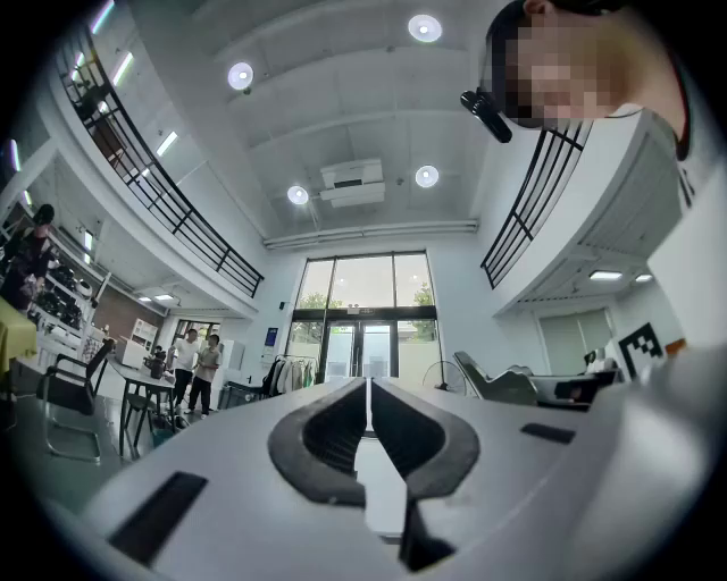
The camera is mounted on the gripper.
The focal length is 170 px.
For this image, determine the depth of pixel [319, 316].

Approximately 421.3 centimeters.

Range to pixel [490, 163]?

Maybe 280.7 centimeters.

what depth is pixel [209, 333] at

Estimated at 441.8 centimeters.

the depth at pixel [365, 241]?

It's about 482.7 centimeters away.

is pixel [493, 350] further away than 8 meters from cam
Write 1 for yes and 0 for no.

0

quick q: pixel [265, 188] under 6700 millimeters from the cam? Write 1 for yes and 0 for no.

1

